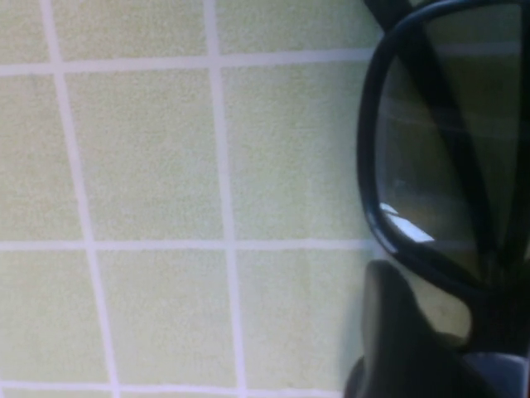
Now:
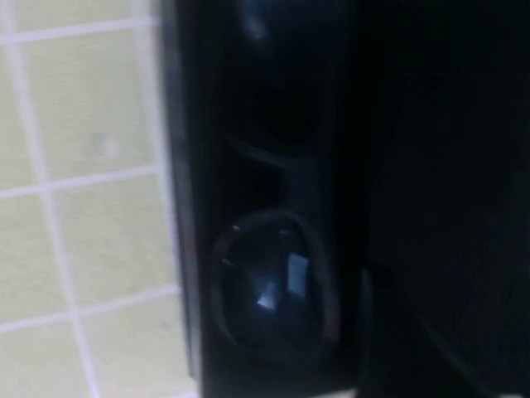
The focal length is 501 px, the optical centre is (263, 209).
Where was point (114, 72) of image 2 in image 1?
out of view
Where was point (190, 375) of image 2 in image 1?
out of view
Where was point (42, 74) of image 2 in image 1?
out of view
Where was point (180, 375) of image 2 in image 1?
out of view
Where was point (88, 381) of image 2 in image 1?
out of view
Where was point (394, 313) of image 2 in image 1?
on the gripper
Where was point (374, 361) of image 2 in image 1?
on the gripper
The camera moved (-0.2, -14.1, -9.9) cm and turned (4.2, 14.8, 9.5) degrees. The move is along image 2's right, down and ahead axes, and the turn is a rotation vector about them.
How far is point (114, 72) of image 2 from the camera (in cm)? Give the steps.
In image 1: out of view, so can't triangulate
Depth by eye ~ 15.8 cm
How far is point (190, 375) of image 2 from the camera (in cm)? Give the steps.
In image 1: out of view, so can't triangulate
Depth by eye ~ 19.8 cm
